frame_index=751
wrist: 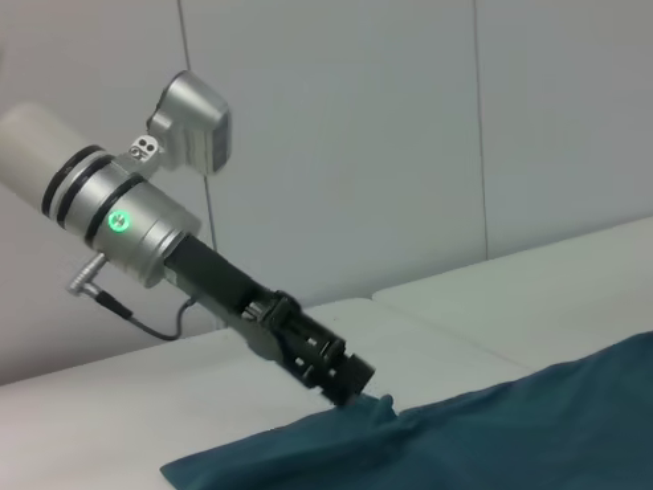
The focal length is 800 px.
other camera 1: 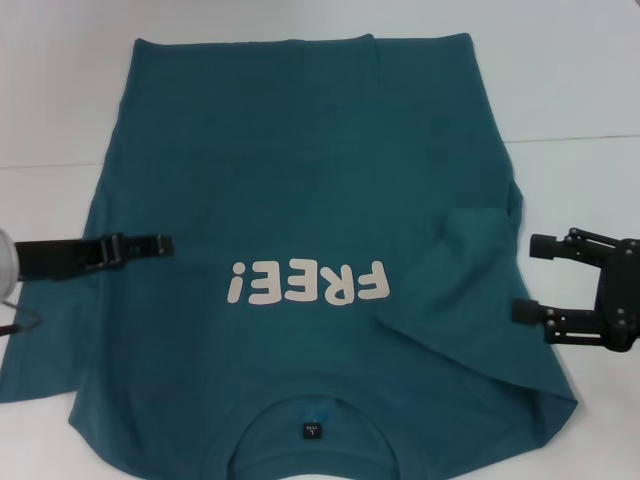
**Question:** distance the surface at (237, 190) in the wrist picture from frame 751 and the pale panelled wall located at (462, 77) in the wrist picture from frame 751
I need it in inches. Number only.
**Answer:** 12.7

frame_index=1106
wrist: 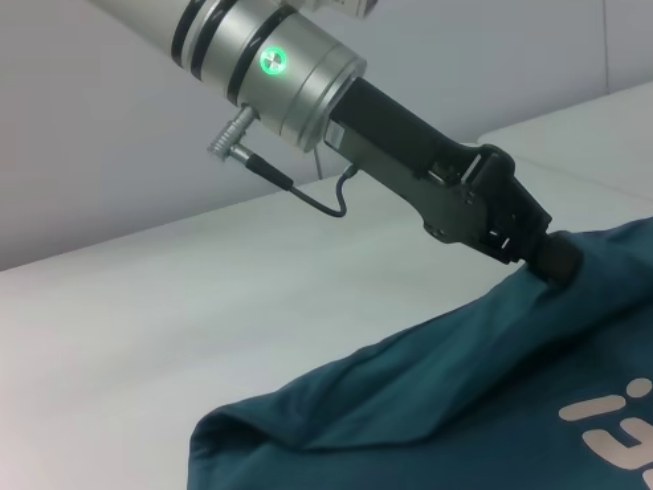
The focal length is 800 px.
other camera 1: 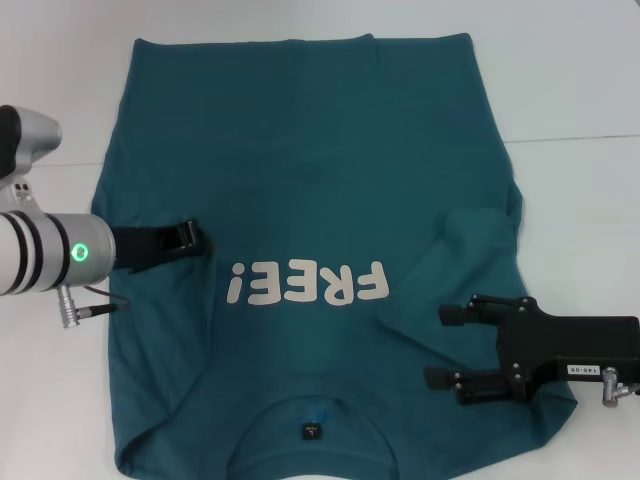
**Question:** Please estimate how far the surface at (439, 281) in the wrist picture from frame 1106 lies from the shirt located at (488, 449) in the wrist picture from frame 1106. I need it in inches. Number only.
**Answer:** 8.1

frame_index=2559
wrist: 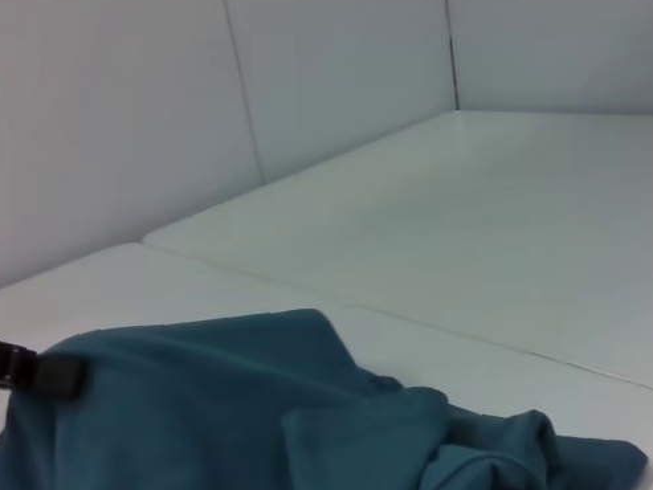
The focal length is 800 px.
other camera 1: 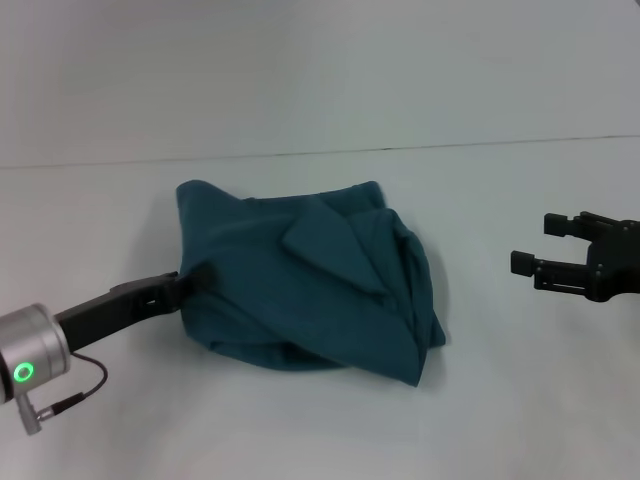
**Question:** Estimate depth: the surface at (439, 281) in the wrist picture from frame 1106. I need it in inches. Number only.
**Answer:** 23.4

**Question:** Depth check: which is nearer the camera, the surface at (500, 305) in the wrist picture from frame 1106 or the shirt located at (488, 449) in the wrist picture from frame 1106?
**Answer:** shirt located at (488, 449) in the wrist picture from frame 1106

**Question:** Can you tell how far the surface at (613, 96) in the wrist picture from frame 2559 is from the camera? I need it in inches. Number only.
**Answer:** 41.7

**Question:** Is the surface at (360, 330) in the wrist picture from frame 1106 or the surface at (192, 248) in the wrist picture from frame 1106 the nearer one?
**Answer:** surface at (360, 330) in the wrist picture from frame 1106

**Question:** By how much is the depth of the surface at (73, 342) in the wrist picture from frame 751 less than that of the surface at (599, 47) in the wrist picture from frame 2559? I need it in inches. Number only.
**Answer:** 5.8

